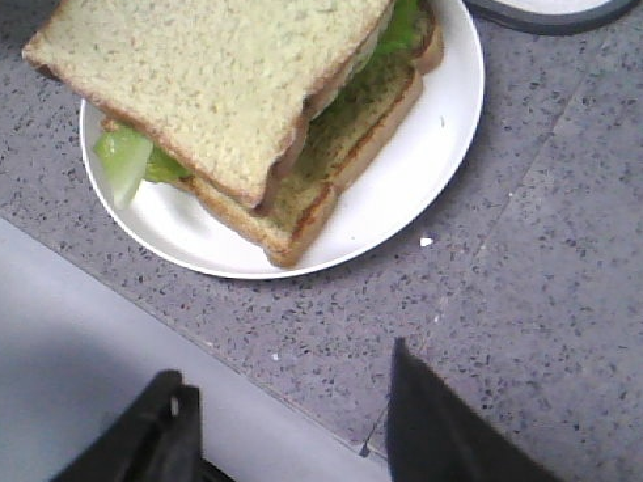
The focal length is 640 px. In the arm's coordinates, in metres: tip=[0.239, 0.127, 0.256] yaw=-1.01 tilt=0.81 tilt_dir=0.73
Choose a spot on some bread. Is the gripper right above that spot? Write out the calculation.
Bread: pixel (218, 43)
Going straight down, the gripper lands at: (361, 477)
Offset right in the image ≈ -0.036 m
Offset up in the image ≈ 0.146 m
Image right, in the arm's axes = (cos(yaw), sin(yaw)) = (cos(-1.01), sin(-1.01)) = (0.532, -0.847)
Image up, in the arm's axes = (-sin(yaw), cos(yaw)) = (0.847, 0.532)
Move = offset right × image right + offset up × image up = -0.036 × (0.532, -0.847) + 0.146 × (0.847, 0.532) = (0.105, 0.108) m
New position = tip + move = (0.239, 0.127) + (0.105, 0.108) = (0.344, 0.235) m
Distance to move = √(0.105² + 0.108²) = 0.151 m
Lined up (within 0.02 m)? 0.151 ≥ 0.02, so no
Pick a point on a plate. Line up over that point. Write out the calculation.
Plate: pixel (413, 160)
Going straight down, the gripper lands at: (361, 477)
Offset right in the image ≈ 0.033 m
Offset up in the image ≈ 0.127 m
Image right, in the arm's axes = (cos(yaw), sin(yaw)) = (cos(-1.01), sin(-1.01)) = (0.532, -0.847)
Image up, in the arm's axes = (-sin(yaw), cos(yaw)) = (0.847, 0.532)
Move = offset right × image right + offset up × image up = 0.033 × (0.532, -0.847) + 0.127 × (0.847, 0.532) = (0.125, 0.040) m
New position = tip + move = (0.239, 0.127) + (0.125, 0.040) = (0.364, 0.167) m
Distance to move = √(0.125² + 0.040²) = 0.131 m
Lined up already (within 0.02 m)? 0.131 ≥ 0.02, so no
